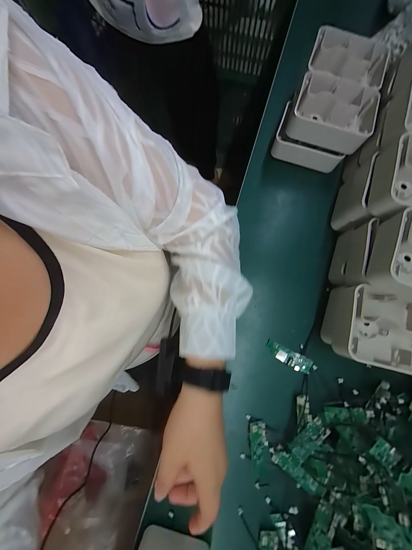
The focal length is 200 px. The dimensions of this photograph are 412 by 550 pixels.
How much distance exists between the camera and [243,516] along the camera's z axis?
0.284m

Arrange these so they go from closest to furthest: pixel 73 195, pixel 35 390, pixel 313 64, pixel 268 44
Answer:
pixel 73 195, pixel 35 390, pixel 313 64, pixel 268 44

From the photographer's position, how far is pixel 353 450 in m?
0.271

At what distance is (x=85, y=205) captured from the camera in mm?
145

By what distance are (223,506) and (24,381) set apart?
0.330m

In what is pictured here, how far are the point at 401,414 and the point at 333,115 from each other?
486 mm

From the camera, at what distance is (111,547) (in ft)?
1.474

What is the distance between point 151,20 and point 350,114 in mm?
537

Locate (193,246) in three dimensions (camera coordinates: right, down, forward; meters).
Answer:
(-0.015, -0.035, 0.252)

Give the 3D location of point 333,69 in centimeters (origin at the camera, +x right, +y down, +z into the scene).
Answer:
(22.4, -36.2, 35.8)

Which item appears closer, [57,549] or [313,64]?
[313,64]

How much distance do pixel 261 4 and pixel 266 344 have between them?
1.110 meters

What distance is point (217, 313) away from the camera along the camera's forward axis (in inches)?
9.48

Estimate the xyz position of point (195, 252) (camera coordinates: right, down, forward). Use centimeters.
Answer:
(-1.3, -2.7, 25.1)

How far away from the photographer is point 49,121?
124 millimetres

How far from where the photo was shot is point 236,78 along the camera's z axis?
88.1cm

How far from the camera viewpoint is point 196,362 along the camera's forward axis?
0.229m

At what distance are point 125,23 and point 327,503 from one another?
1033mm

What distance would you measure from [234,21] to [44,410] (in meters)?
1.193

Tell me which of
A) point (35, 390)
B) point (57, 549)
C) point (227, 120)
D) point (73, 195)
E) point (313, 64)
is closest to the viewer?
point (73, 195)

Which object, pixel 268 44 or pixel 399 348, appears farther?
pixel 268 44

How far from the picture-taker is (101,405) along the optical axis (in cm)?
52.9

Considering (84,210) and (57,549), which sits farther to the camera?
(57,549)
